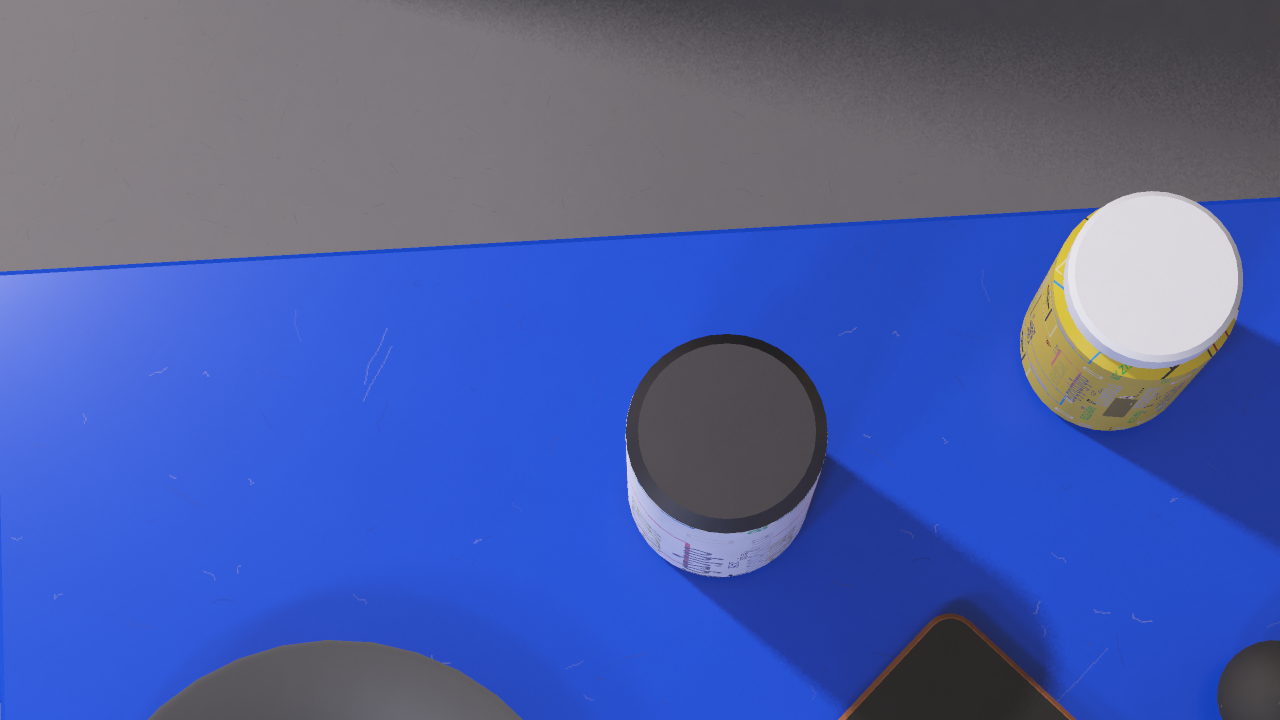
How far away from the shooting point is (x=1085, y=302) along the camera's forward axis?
1056 mm

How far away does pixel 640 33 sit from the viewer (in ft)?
6.124

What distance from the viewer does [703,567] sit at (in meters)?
1.137

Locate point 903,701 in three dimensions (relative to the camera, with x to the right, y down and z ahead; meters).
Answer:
(0.094, 0.121, 1.147)

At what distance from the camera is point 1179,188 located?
72.76 inches

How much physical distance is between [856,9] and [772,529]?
84.7 cm

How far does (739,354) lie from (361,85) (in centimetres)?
84.3

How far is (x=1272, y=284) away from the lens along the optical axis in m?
1.184

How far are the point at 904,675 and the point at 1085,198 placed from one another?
2.445ft

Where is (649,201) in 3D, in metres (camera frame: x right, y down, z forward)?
(0.005, -0.091, 1.847)

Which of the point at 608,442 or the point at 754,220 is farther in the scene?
the point at 754,220

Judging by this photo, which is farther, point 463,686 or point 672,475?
point 463,686

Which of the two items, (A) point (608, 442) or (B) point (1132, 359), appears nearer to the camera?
(B) point (1132, 359)

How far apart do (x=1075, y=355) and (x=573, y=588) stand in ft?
0.675

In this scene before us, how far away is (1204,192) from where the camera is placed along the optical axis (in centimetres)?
184.8

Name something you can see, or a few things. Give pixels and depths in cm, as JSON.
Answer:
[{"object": "jar", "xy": [1131, 310], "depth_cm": 105.5}]

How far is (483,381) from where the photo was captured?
3.865ft

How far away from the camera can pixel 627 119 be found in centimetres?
185.7
